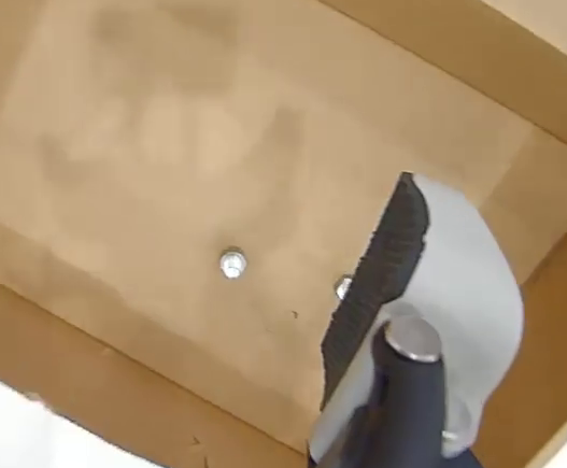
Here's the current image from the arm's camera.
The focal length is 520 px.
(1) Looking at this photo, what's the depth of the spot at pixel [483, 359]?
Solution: 4 in
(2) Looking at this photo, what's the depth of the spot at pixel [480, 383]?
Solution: 4 in
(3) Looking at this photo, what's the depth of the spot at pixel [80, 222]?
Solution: 10 in
